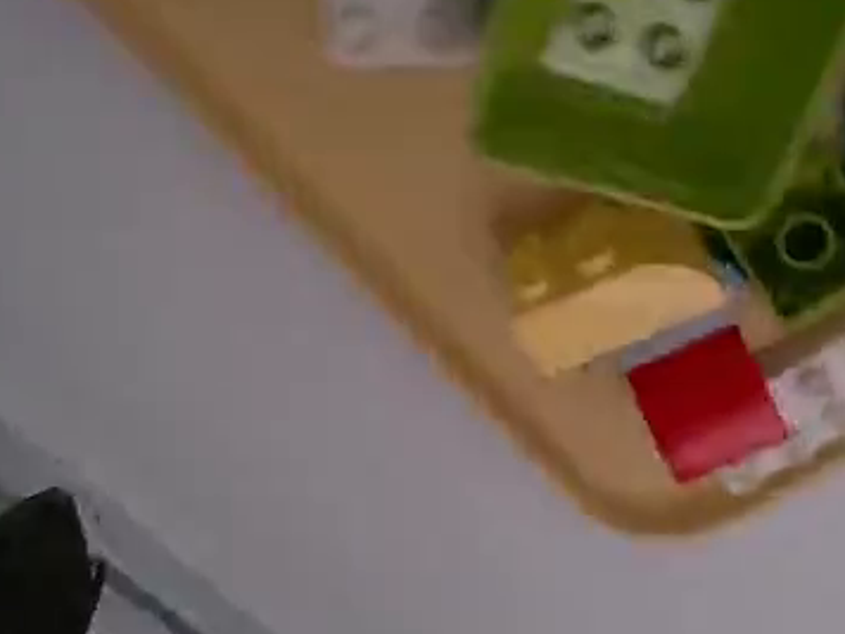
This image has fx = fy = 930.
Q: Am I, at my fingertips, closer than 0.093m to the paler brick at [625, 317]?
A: no
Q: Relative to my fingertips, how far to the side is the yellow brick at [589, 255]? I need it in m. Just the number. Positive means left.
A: -0.011
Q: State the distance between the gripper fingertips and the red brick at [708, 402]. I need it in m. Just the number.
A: 0.152
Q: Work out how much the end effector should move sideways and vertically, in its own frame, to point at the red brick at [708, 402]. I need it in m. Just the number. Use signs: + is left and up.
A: (-0.043, -0.079)
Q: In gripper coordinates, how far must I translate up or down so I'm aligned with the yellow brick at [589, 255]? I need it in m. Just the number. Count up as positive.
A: -0.033
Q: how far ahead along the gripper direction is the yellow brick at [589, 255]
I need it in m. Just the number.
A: 0.118
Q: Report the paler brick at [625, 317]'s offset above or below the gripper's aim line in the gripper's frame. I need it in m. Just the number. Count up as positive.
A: -0.047
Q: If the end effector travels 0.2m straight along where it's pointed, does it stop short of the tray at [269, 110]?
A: no
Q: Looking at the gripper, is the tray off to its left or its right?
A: left
